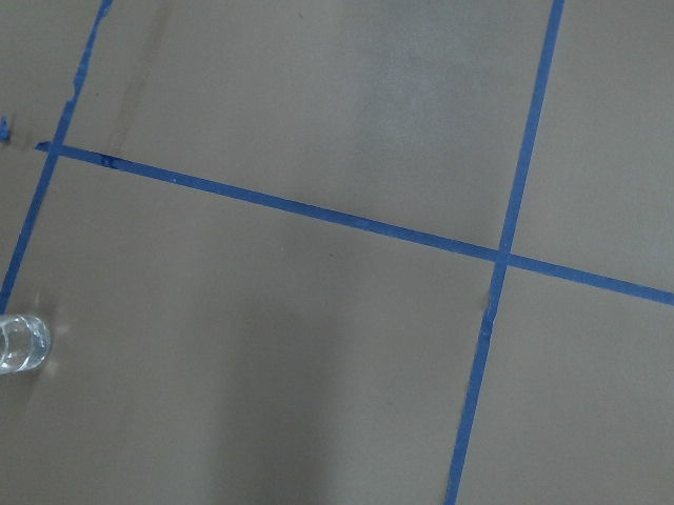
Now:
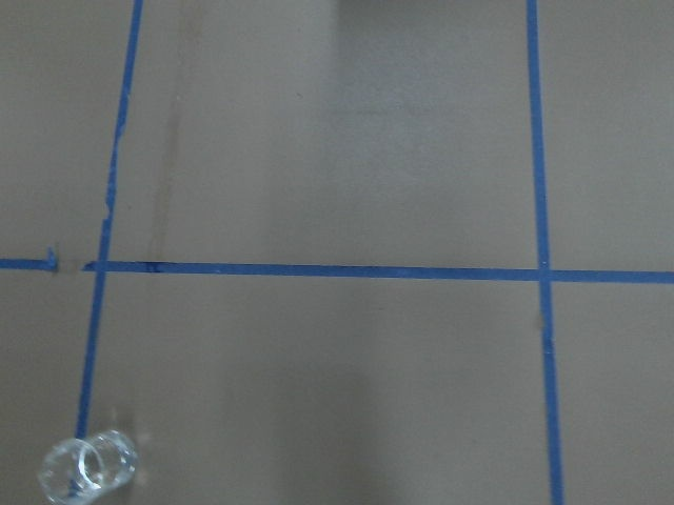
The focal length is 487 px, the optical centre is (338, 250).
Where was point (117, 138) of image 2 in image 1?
[99, 17]
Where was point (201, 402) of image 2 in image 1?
[129, 307]
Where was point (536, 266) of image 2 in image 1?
[497, 247]
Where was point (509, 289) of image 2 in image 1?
[464, 264]
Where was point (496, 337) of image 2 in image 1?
[439, 308]
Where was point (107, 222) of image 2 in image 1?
[71, 105]
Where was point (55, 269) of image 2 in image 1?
[6, 141]
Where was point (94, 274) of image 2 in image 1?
[45, 154]
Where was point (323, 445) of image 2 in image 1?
[242, 376]
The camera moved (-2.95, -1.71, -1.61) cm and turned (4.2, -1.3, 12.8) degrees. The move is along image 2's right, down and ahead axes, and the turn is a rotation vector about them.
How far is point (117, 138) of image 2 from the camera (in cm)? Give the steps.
Match in image 1: (99, 17)
Lens distortion: small
With the camera's turn undone = (99, 17) rotated by (-4.2, 1.3, -12.8) degrees = (79, 116)
Disparity in x = 79 - 117 = -38 px
Pixels from centre = 79 - 338 = -259 px
Depth = (focal length · move right - pixels from centre · move ahead) / disparity = (487 · (-2.95) - (-259) · (-1.61)) / (-38) = (-1436.65 - 416.99) / (-38) = -1853.64 / (-38) = 48.8 cm
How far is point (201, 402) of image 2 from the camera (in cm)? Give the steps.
Match in image 1: (129, 307)
Lens distortion: small
With the camera's turn undone = (129, 307) rotated by (-4.2, 1.3, -12.8) degrees = (161, 387)
Disparity in x = 161 - 201 = -40 px
Pixels from centre = 161 - 338 = -177 px
Depth = (focal length · move right - pixels from centre · move ahead) / disparity = (487 · (-2.95) - (-177) · (-1.61)) / (-40) = (-1436.65 - 284.97) / (-40) = -1721.62 / (-40) = 43.0 cm
